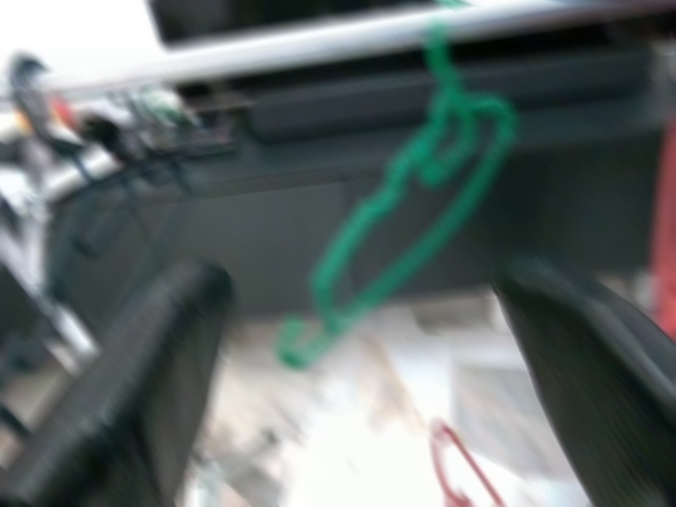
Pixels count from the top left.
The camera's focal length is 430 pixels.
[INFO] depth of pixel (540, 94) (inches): 31.8
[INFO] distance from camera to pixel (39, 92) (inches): 10.3
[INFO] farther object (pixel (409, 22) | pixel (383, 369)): pixel (383, 369)
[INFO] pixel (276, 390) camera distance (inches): 39.4
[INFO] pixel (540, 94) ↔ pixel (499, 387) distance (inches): 23.8
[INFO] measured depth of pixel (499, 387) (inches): 37.0
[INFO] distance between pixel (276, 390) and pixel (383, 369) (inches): 10.0
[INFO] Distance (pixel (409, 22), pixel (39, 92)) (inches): 8.9
